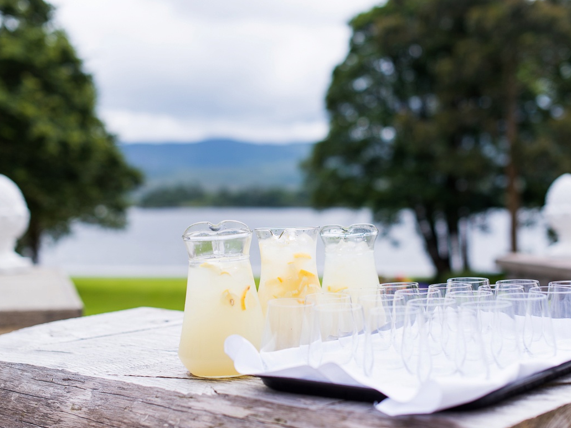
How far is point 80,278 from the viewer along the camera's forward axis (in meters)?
16.1

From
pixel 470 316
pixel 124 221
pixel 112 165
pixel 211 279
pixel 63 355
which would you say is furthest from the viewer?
pixel 124 221

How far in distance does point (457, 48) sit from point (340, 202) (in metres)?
3.89

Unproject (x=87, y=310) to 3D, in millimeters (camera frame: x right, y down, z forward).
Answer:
(-2812, 1371, 8555)

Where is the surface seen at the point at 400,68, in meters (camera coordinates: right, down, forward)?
(2.47, -3.12, 12.85)

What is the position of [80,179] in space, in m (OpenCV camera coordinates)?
(-3.70, -0.63, 10.86)

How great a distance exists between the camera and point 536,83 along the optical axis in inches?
490

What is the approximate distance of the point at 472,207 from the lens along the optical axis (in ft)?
40.1

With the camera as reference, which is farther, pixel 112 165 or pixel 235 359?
pixel 112 165

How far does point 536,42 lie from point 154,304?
7.40 m

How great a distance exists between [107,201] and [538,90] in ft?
30.7

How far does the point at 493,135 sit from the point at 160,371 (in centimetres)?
1067

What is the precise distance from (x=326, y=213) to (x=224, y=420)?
12.4 m

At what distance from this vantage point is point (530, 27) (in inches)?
382

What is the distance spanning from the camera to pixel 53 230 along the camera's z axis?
15.1 meters

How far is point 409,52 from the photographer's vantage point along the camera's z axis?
1260cm

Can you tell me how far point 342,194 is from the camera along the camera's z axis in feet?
41.4

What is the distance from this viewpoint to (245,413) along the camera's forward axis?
104cm

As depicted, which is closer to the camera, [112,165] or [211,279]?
[211,279]

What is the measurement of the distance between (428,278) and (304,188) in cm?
369

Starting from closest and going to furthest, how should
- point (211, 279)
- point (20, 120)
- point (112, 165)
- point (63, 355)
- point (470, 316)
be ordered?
point (470, 316) < point (211, 279) < point (63, 355) < point (20, 120) < point (112, 165)

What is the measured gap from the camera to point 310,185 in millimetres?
13768

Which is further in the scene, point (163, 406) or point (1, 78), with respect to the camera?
point (1, 78)
